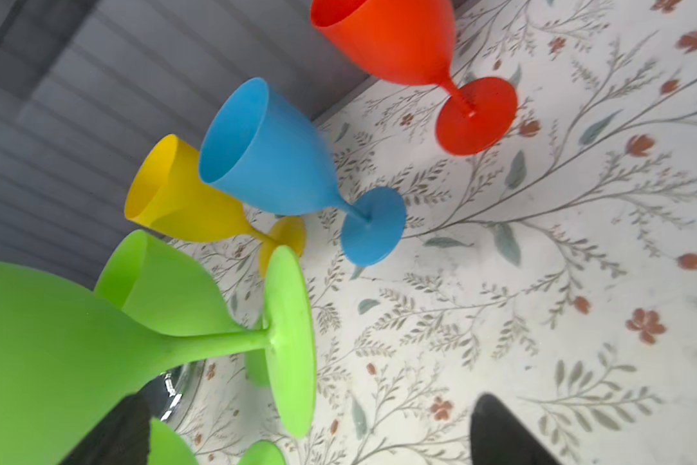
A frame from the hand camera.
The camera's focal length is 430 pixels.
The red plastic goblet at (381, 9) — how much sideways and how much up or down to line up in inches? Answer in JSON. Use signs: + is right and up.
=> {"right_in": 2, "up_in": 2}
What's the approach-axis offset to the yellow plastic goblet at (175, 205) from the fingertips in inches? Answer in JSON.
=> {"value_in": 10}
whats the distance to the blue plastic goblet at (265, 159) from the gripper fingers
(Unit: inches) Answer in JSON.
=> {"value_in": 8}
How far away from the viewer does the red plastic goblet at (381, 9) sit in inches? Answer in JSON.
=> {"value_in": 10}
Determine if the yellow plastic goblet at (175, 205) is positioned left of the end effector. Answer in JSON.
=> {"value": true}
